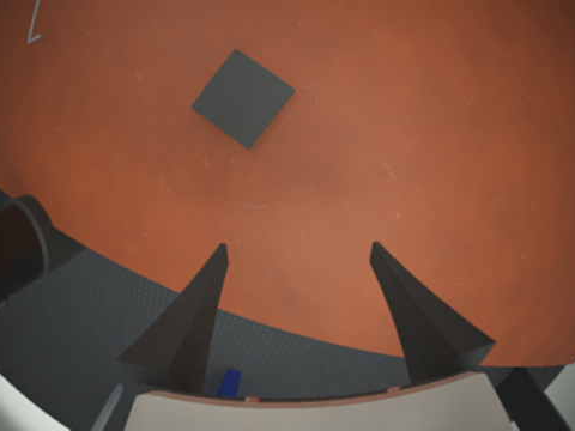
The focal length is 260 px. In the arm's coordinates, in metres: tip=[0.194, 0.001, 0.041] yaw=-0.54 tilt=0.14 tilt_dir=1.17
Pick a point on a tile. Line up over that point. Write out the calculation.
Tile: at (242, 98)
Where the gripper would land: (297, 227)
Gap right in the image ≈ -0.034 m
Gap up in the image ≈ 0.084 m
Image right, in the arm's axes = (cos(yaw), sin(yaw)) = (cos(-0.54), sin(-0.54)) = (0.858, -0.514)
Image up, in the arm's axes = (-sin(yaw), cos(yaw)) = (0.514, 0.858)
Move = gap right × image right + gap up × image up = -0.034 × (0.858, -0.514) + 0.084 × (0.514, 0.858) = (0.014, 0.090) m
New position = tip + move = (0.194, 0.001) + (0.014, 0.090) = (0.208, 0.091) m
Distance to move = √(0.014² + 0.090²) = 0.091 m
Lined up to begin with (within 0.02 m)? 0.091 ≥ 0.02, so no
